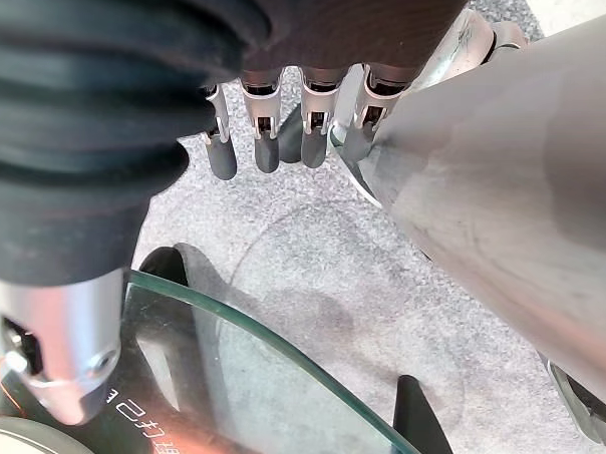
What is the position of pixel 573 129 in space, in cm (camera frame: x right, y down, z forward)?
(5.3, -1.9, 6.6)

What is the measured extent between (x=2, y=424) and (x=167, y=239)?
0.424 m

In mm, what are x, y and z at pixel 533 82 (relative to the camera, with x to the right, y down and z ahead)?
(58, -37, 86)

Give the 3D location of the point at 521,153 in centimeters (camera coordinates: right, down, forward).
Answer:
(4.9, -1.6, 7.6)

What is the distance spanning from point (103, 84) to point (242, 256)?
0.629 meters

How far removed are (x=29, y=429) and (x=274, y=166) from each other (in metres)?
0.338

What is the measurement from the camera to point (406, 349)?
2.304 feet

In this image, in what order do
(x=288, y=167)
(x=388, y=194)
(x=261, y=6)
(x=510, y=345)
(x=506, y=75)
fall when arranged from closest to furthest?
(x=261, y=6) → (x=506, y=75) → (x=388, y=194) → (x=288, y=167) → (x=510, y=345)

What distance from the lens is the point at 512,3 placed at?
1.585ft

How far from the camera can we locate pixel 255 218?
616 mm

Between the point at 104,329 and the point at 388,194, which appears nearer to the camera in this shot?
the point at 104,329

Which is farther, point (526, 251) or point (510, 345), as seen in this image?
point (510, 345)

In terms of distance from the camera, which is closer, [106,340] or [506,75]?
[106,340]

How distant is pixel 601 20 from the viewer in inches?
3.26

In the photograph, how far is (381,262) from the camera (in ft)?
2.043

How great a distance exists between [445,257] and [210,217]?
57.6 centimetres

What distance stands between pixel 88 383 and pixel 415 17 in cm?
9.5

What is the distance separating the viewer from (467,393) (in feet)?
2.409

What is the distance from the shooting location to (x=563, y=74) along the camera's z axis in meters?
0.078

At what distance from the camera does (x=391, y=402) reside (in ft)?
2.538

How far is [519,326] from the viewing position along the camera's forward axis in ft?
0.263

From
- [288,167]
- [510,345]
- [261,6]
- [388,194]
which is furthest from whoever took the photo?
[510,345]
